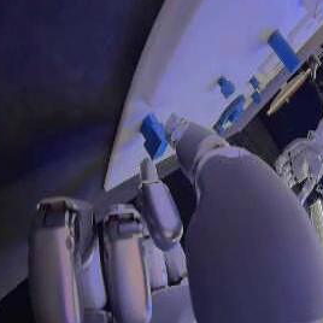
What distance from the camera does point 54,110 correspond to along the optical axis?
0.262ft

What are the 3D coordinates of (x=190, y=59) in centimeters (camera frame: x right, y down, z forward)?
(1.6, -4.9, 9.1)

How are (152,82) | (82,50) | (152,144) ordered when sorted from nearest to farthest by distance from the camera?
(82,50), (152,82), (152,144)

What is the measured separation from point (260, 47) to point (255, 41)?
2.6 cm

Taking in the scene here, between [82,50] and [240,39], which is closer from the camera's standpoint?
[82,50]

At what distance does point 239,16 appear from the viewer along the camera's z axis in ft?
0.259

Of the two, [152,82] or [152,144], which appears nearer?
[152,82]

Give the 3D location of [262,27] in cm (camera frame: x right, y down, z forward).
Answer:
(7.5, -9.2, 10.1)

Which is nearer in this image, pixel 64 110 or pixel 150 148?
pixel 64 110

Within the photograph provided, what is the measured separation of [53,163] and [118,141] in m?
0.051

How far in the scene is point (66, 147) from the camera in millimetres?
105

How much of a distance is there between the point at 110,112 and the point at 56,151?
4.2 cm

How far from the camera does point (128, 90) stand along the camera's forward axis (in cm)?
10.9

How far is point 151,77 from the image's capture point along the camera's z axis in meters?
0.092

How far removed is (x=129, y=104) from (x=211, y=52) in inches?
2.35

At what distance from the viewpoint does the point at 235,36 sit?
0.313 ft

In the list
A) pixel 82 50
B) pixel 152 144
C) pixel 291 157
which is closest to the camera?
pixel 82 50

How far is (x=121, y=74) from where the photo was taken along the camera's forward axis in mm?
96

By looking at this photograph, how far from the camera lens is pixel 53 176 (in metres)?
0.112

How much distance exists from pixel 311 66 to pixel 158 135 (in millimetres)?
1651

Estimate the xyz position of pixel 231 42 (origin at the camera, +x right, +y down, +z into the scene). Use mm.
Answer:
(45, -70, 99)

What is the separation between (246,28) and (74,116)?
0.402 ft

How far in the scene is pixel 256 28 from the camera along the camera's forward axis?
98 mm
